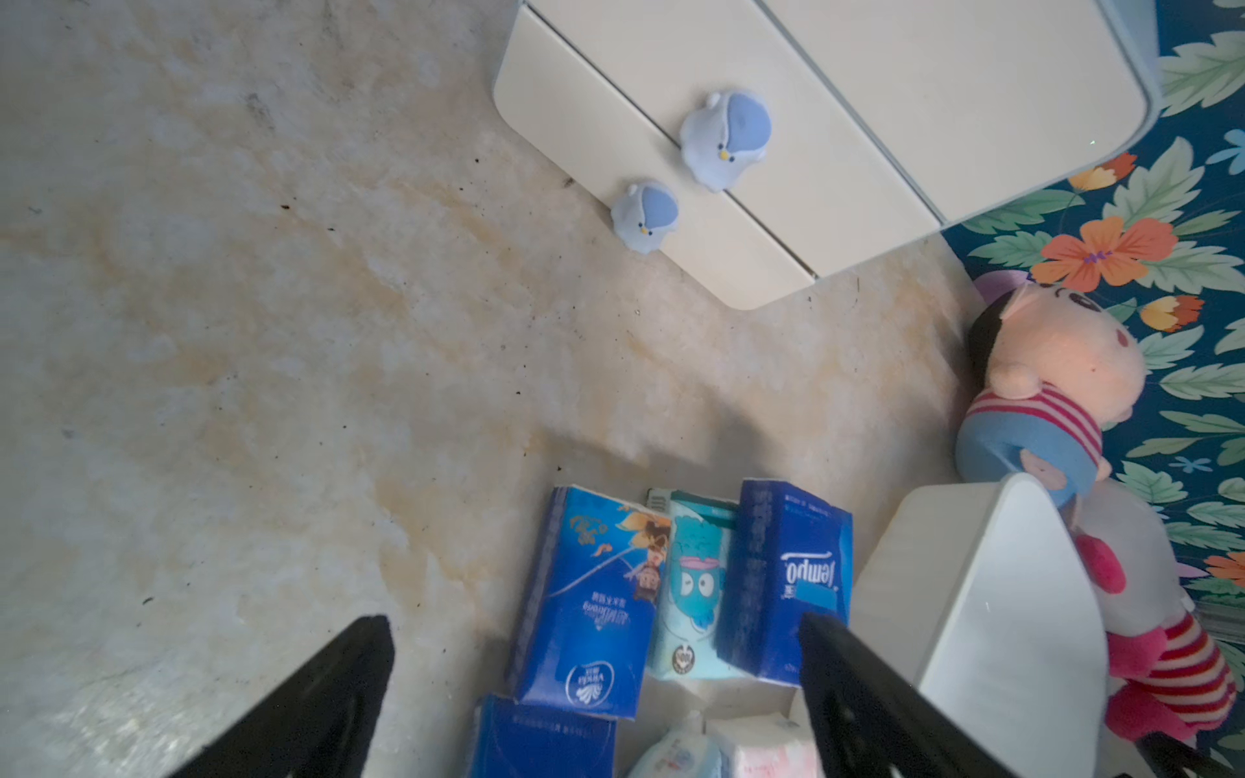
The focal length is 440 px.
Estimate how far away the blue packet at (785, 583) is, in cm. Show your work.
Physical size ≈ 5.4 cm
Opposite edges: (727, 574), (850, 593)
Size in pixels = √((850 - 727)² + (593 - 574)²) = 124 px
Distance = focal length · physical size / size in pixels = 440 · 5.4 / 124 = 19.2 cm
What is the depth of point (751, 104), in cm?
14.8
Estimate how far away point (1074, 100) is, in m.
0.125
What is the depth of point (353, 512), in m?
0.162
